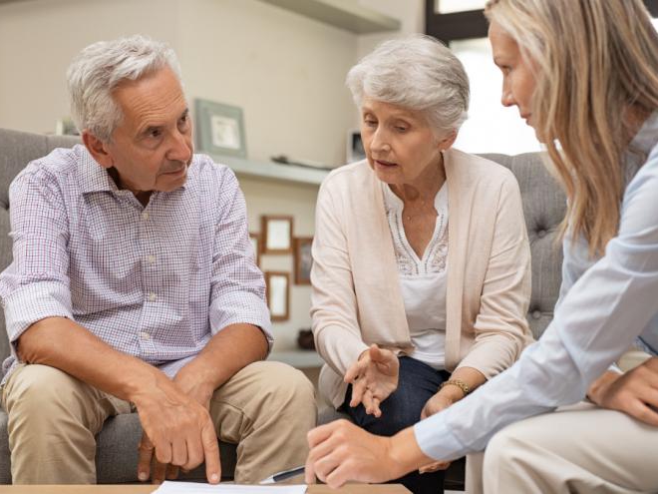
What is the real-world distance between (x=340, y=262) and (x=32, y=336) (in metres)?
0.64

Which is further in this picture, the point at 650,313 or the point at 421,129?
the point at 421,129

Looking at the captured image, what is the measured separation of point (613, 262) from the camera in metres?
1.26

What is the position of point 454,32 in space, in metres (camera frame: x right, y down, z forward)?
(0.67, -1.15, 5.56)

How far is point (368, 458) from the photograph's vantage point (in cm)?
134

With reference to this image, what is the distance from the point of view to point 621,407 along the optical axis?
1288 millimetres

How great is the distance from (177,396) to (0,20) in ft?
12.8

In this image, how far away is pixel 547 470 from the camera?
1228 millimetres

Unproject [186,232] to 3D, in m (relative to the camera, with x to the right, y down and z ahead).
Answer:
(-0.30, -0.03, 2.18)

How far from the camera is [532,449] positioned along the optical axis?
1239 mm

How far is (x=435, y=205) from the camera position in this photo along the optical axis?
218cm

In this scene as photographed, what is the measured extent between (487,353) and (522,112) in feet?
2.30

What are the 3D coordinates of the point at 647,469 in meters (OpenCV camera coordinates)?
(0.38, 0.27, 1.25)

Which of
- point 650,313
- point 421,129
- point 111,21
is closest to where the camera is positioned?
point 650,313

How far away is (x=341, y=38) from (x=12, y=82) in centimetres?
174

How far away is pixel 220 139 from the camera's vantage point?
15.1 feet

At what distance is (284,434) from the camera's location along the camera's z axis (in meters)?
1.94

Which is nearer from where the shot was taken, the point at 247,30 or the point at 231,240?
the point at 231,240

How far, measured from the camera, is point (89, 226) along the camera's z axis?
2.12 meters

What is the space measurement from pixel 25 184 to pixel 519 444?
124cm

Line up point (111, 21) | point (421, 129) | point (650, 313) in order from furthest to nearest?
point (111, 21), point (421, 129), point (650, 313)

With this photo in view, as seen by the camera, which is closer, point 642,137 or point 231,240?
point 642,137

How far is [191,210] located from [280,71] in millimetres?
3045
